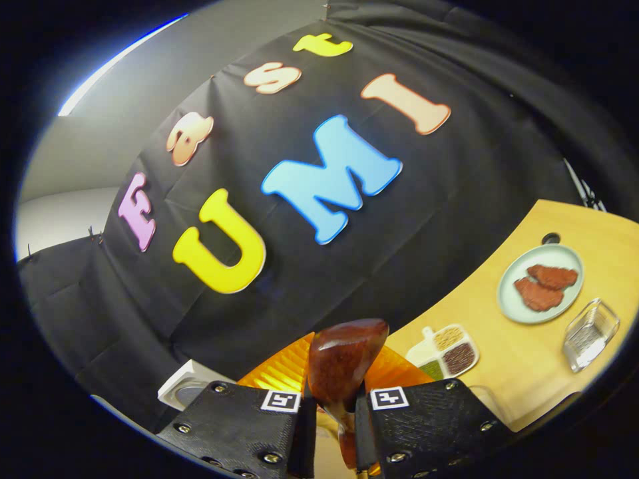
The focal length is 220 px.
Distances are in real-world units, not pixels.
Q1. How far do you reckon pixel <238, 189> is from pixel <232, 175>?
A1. ~6.0 cm

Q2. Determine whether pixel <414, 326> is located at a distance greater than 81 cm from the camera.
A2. Nope

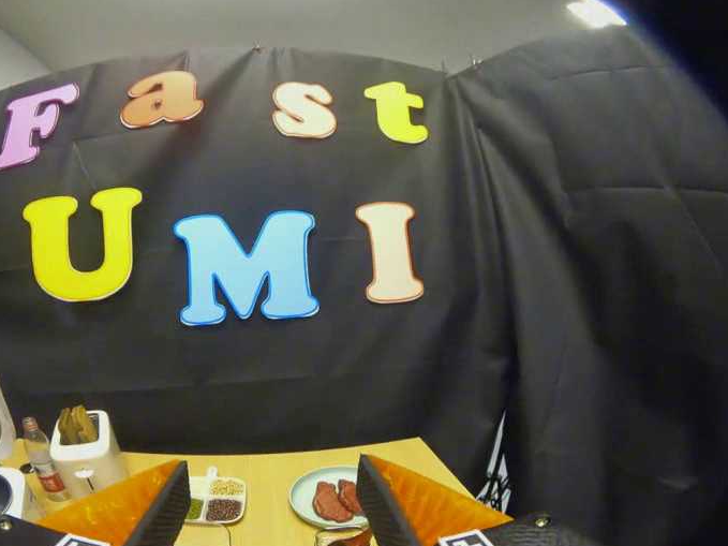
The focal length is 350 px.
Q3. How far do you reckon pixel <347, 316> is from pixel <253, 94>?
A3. ~76.9 cm

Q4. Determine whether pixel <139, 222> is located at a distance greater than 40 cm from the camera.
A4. Yep

